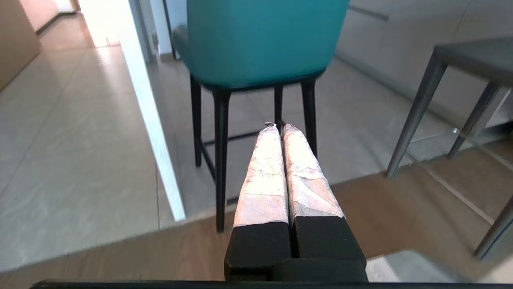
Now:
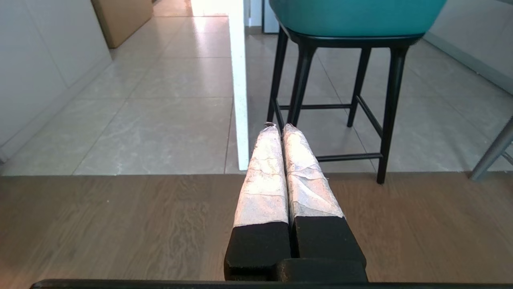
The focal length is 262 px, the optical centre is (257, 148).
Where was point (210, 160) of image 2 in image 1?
[140, 217]
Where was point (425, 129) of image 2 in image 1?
[343, 137]
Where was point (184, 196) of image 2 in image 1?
[116, 270]
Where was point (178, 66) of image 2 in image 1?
[84, 109]
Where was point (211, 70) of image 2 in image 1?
[124, 109]
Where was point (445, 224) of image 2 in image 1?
[377, 227]
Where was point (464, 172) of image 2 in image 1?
[381, 172]
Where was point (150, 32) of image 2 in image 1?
[41, 71]
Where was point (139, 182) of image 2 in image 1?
[54, 267]
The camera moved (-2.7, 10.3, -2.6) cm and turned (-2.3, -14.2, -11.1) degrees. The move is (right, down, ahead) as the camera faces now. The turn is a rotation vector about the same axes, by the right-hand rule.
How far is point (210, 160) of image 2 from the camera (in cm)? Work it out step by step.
In image 1: (140, 217)
Lens distortion: small
Without the rotation = (140, 217) rotated by (2.3, 14.2, 11.1) degrees = (203, 185)
Parallax in y = 185 - 160 = 25 px
Pixels from centre = 185 - 148 = 37 px
Depth = (focal length · move down - pixels from centre · move ahead) / parallax = (262 · 10.3 - 37 · (-2.6)) / 25 = (2698.6 - (-96.2)) / 25 = 2794.8 / 25 = 111.8 cm
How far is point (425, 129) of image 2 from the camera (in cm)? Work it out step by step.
In image 1: (343, 137)
Lens distortion: small
Without the rotation = (343, 137) rotated by (2.3, 14.2, 11.1) degrees = (425, 150)
Parallax in y = 150 - 129 = 21 px
Pixels from centre = 150 - 148 = 2 px
Depth = (focal length · move down - pixels from centre · move ahead) / parallax = (262 · 10.3 - 2 · (-2.6)) / 21 = (2698.6 - (-5.2)) / 21 = 2703.8 / 21 = 128.8 cm
